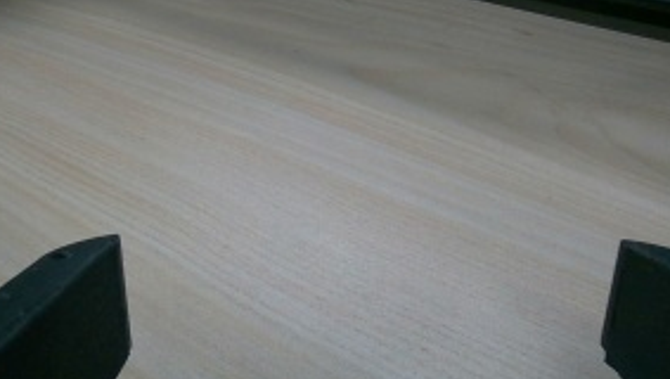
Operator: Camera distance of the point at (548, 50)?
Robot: Around 210 mm
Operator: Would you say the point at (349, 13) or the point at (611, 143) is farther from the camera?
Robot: The point at (349, 13)
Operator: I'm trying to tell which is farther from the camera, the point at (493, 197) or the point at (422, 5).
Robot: The point at (422, 5)
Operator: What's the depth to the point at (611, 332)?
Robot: Around 89 mm
